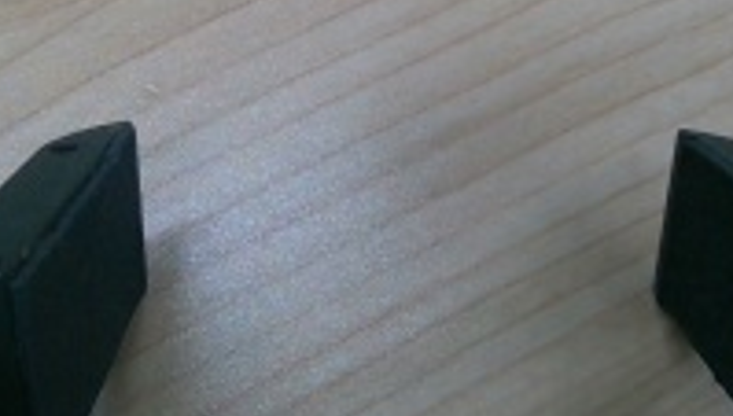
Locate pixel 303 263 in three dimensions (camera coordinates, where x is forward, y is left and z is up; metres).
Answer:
(0.109, 0.009, -0.007)

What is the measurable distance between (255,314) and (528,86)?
0.175ft

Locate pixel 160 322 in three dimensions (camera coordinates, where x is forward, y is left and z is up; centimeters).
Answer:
(10.4, 2.7, -1.5)

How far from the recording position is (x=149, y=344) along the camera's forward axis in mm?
103

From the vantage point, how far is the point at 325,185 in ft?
0.37

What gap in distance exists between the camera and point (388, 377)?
103 millimetres

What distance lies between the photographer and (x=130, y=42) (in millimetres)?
121

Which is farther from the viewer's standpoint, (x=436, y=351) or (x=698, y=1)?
(x=698, y=1)

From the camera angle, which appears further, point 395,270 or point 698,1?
point 698,1

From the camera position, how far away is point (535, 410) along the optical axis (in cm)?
10.3

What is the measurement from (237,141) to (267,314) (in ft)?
0.09

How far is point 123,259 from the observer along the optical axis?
0.288 ft

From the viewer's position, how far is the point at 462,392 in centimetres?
10.3

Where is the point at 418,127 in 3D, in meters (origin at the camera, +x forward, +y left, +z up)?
(0.118, -0.007, 0.012)

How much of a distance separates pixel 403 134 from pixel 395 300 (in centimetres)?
2.5

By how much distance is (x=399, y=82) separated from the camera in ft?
0.40

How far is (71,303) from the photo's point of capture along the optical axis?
7.5cm

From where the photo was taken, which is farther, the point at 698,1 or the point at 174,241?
the point at 698,1

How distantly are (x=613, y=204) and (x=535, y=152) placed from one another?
1.3 cm

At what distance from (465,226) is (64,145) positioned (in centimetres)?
5.4

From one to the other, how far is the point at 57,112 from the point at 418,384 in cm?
6.5
